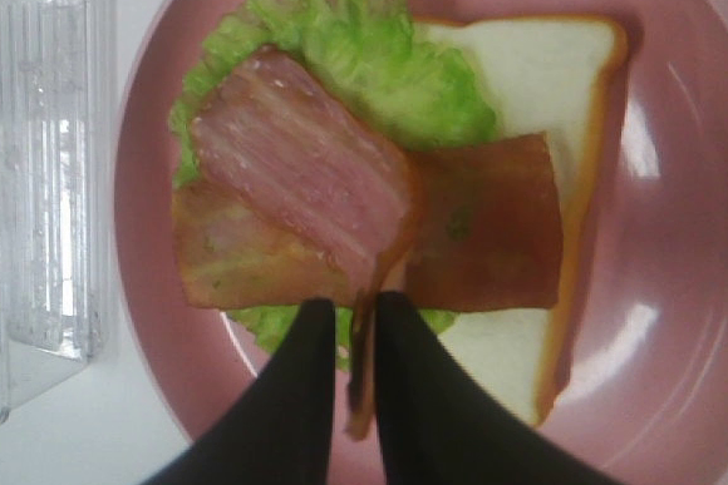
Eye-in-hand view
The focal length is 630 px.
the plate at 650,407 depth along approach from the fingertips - 3.1 cm
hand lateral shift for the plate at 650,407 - right 8.2 cm
